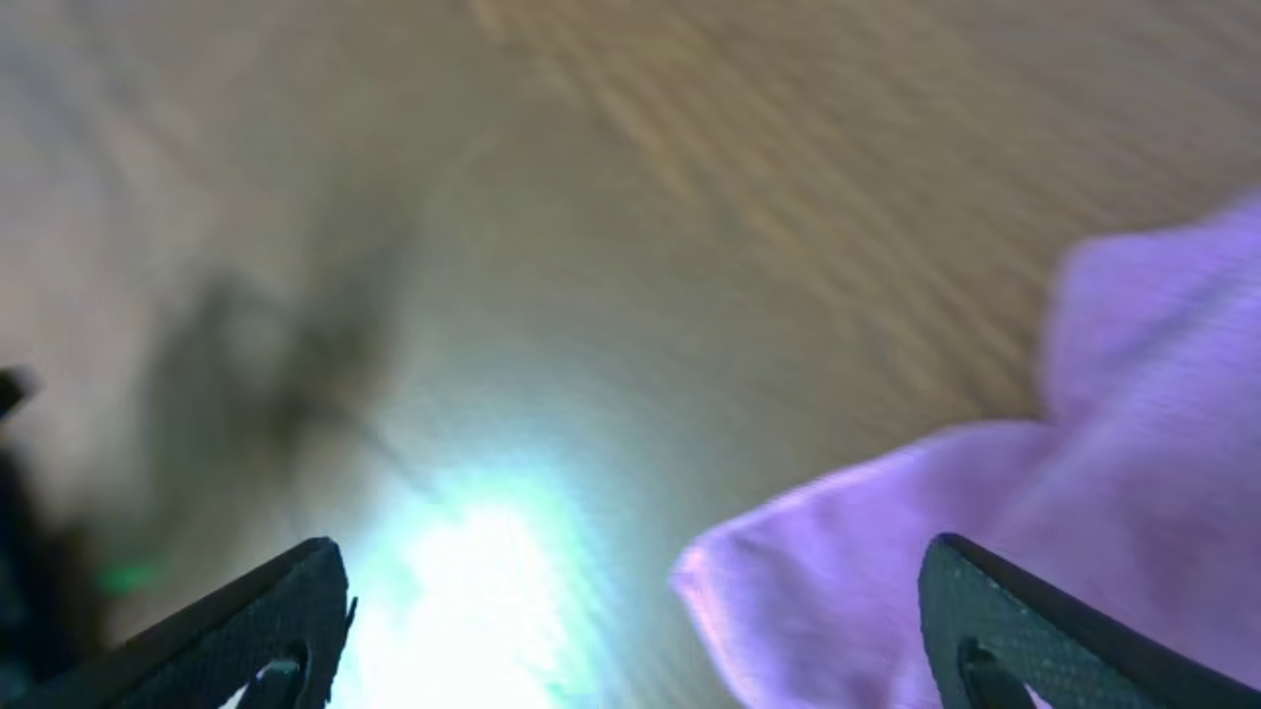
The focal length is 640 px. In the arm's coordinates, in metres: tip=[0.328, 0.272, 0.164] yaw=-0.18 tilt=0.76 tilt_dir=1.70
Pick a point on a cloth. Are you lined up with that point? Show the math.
Cloth: at (1106, 493)
Spot straight below the gripper: (744, 558)
Error right in the picture ≈ 0.129 m
Error up in the picture ≈ 0.023 m
Picture right, in the arm's axes = (cos(yaw), sin(yaw)) = (cos(-0.18), sin(-0.18)) = (0.984, -0.179)
Picture up, in the arm's axes = (-sin(yaw), cos(yaw)) = (0.179, 0.984)
Move = error right × picture right + error up × picture up = 0.129 × (0.984, -0.179) + 0.023 × (0.179, 0.984) = (0.131, 0.000) m
Goal = tip + move = (0.328, 0.272) + (0.131, 0.000) = (0.459, 0.272) m
Length of the move = √(0.131² + 0.000²) = 0.131 m
Lined up (within 0.02 m)? 0.131 ≥ 0.02, so no
